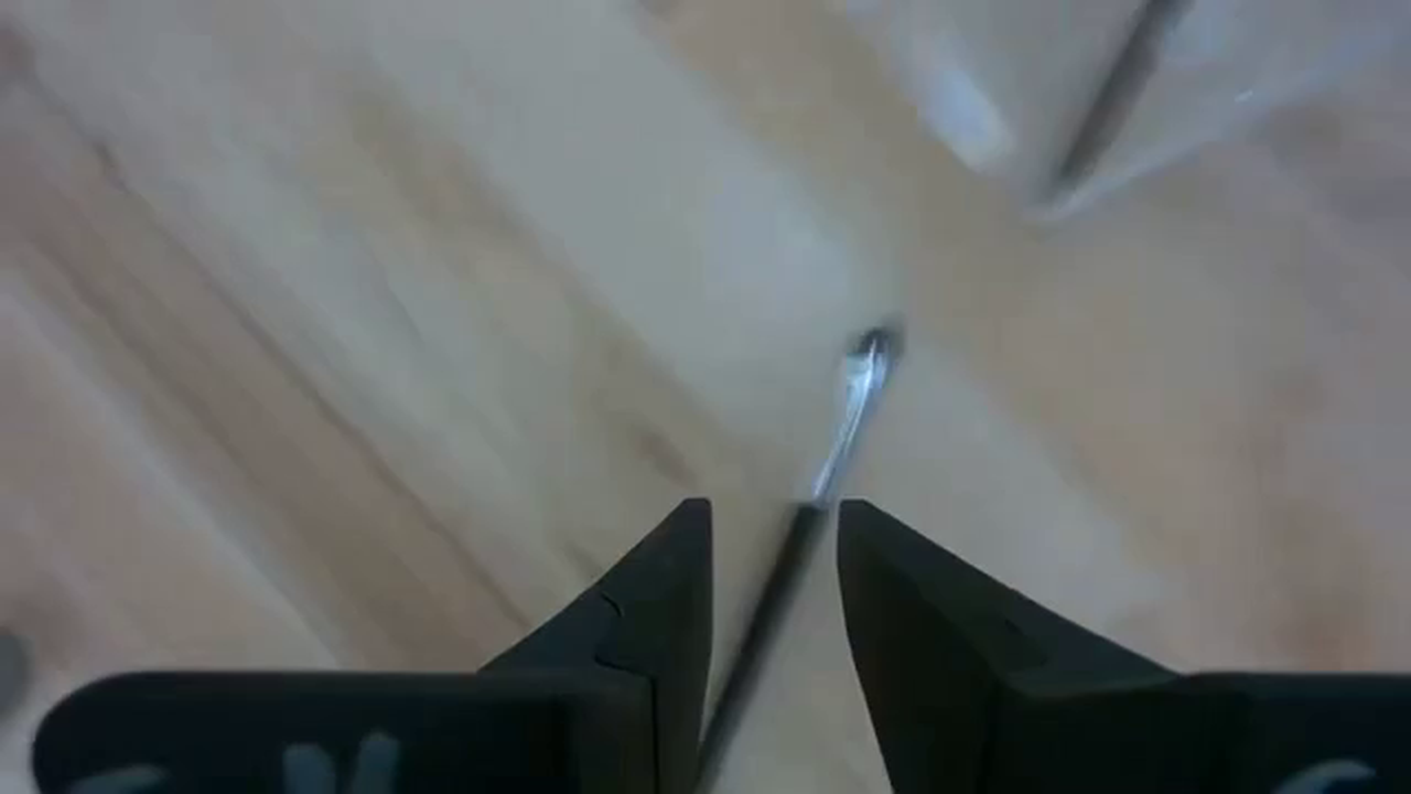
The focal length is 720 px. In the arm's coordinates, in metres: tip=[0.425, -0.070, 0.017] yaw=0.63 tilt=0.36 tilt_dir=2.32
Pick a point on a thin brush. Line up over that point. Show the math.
Thin brush: pixel (849, 409)
Going straight down, the gripper lands at: (767, 501)
Error right in the picture ≈ 0.017 m
Error up in the picture ≈ 0.018 m
Picture right, in the arm's axes = (cos(yaw), sin(yaw)) = (cos(0.63), sin(0.63)) = (0.808, 0.589)
Picture up, in the arm's axes = (-sin(yaw), cos(yaw)) = (-0.589, 0.808)
Move = error right × picture right + error up × picture up = 0.017 × (0.808, 0.589) + 0.018 × (-0.589, 0.808) = (0.003, 0.025) m
Goal = tip + move = (0.425, -0.070) + (0.003, 0.025) = (0.428, -0.045) m
Length of the move = √(0.003² + 0.025²) = 0.025 m
Lined up before the move (within 0.02 m)? 0.025 ≥ 0.02, so no
